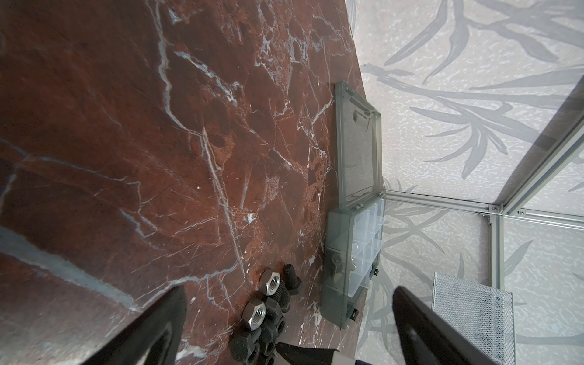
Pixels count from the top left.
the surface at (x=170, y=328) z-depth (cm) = 8.2
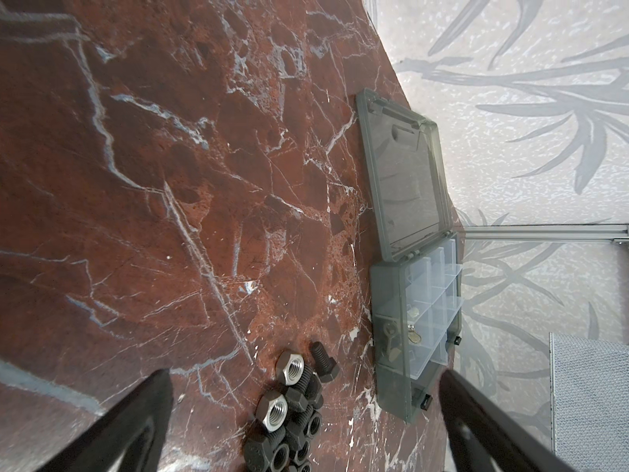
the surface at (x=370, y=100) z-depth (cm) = 33.5
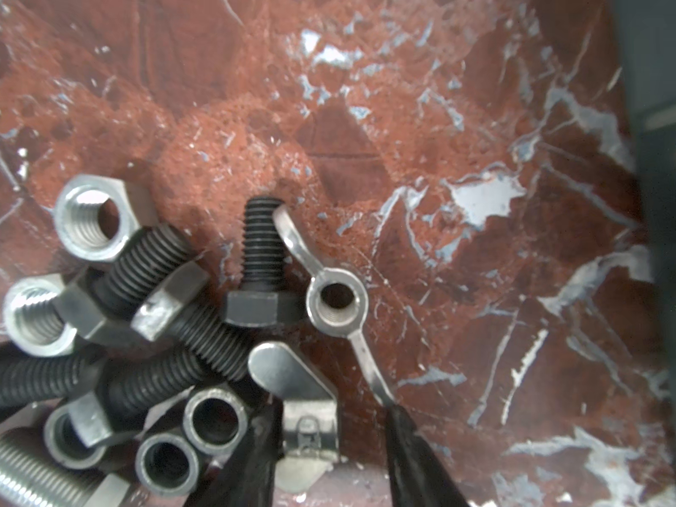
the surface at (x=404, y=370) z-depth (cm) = 9.6
